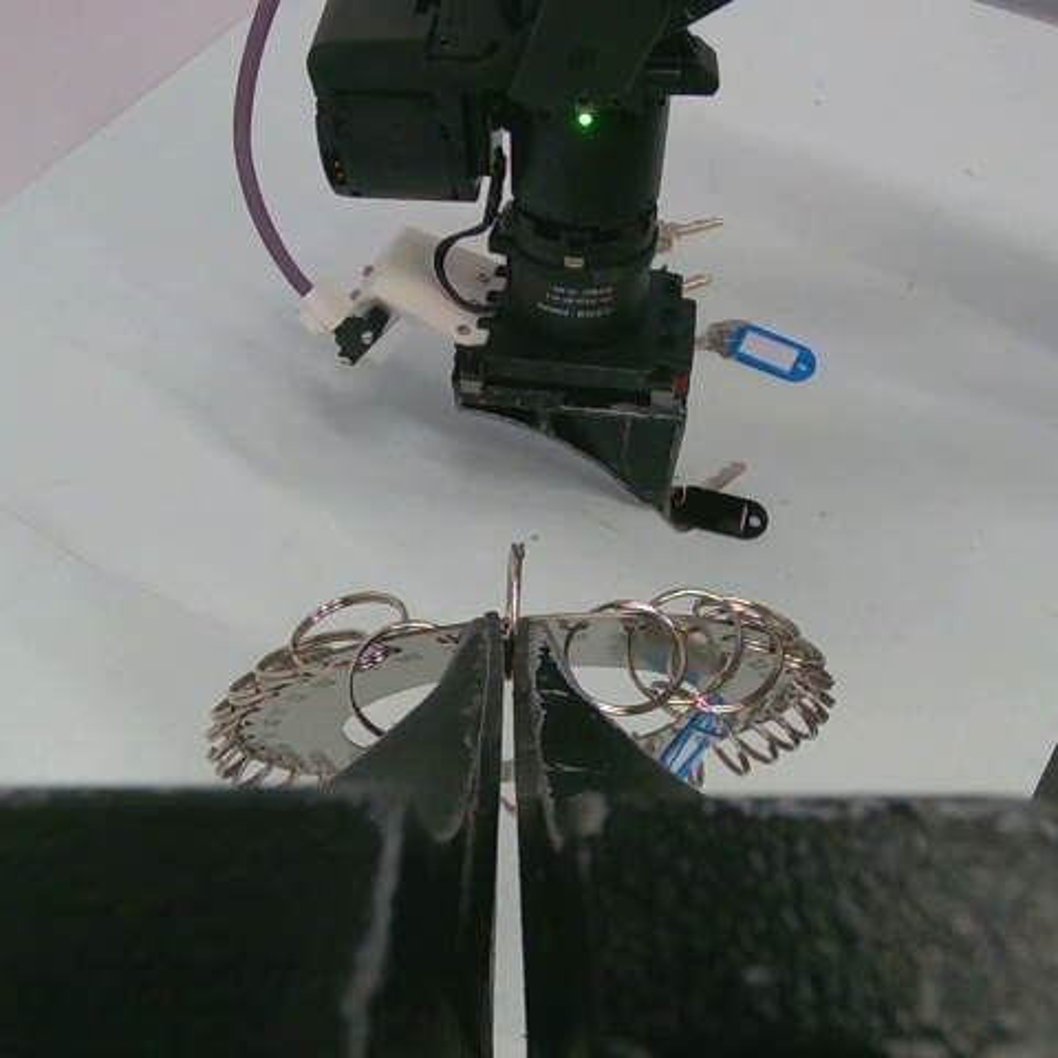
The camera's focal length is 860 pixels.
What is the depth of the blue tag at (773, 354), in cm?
46.9
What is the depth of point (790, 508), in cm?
43.2
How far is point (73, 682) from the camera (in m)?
0.415
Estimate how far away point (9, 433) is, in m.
0.489
